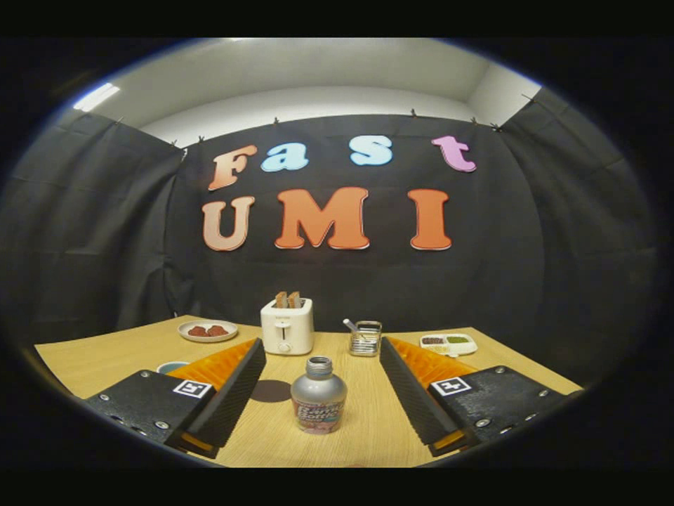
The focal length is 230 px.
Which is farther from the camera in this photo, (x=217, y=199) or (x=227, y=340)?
(x=217, y=199)

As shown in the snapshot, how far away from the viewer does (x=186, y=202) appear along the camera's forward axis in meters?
0.931

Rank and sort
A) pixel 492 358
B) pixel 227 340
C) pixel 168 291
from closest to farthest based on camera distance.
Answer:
pixel 492 358 < pixel 227 340 < pixel 168 291

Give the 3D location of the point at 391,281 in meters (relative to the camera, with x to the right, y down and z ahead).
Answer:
(0.204, 0.119, 0.833)

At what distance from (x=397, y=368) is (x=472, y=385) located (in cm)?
4.7

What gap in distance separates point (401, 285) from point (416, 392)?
784mm

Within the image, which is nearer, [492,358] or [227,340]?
[492,358]

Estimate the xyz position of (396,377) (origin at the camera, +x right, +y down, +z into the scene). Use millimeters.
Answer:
(34, 77, 106)

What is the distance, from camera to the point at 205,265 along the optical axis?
93.0 cm

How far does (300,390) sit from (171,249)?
1032mm

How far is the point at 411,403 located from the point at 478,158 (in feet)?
3.629

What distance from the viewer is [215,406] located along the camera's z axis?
0.190 feet

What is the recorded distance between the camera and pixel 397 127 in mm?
850

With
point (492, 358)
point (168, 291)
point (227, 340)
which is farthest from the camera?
point (168, 291)

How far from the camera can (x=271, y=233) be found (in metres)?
0.893

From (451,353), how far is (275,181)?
3.081ft

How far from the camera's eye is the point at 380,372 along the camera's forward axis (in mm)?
453

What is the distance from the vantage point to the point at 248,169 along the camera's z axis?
91.6cm

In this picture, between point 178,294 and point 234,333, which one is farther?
point 178,294

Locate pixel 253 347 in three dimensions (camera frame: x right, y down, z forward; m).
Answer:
(-0.050, 0.066, 0.123)

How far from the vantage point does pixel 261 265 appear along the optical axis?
2.940 feet

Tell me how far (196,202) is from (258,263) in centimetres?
49.3

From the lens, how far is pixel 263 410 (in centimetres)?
29.2
